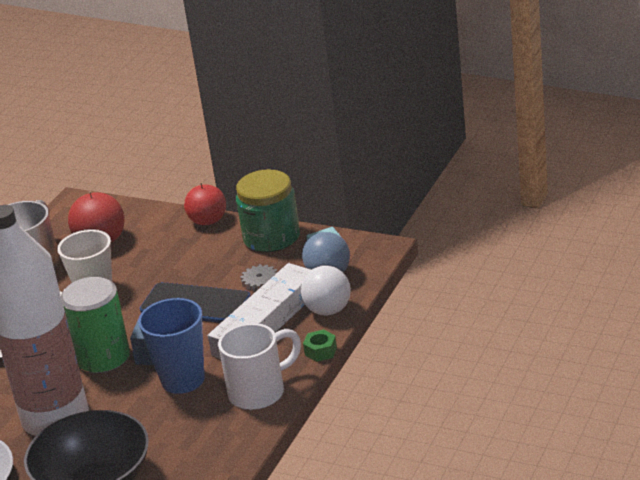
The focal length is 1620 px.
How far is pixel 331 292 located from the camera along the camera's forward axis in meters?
2.15

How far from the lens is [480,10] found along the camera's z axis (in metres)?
4.29

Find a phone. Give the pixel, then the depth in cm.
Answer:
(207, 297), 224.7 cm

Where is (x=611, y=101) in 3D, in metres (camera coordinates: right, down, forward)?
(0.757, -0.360, 4.196)

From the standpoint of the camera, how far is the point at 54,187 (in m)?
4.16

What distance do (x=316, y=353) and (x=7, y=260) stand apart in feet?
1.41

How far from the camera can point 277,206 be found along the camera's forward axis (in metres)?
2.30

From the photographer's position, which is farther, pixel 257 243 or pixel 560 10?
pixel 560 10

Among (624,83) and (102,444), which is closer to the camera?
(102,444)

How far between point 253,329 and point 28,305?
294 millimetres

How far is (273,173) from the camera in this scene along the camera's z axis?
92.04 inches

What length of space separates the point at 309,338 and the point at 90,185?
6.962ft

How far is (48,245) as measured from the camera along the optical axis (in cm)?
234.1

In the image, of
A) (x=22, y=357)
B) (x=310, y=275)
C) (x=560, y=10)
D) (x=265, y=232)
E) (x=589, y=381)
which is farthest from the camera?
(x=560, y=10)

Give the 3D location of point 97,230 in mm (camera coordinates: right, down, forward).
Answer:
(-316, -14, 2296)

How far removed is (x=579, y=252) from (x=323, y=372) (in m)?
1.66

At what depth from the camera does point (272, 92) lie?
3.38 metres

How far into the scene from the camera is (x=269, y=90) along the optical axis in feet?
11.09

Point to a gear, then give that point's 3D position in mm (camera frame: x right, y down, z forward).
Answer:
[257, 277], at (-88, 53, 2272)
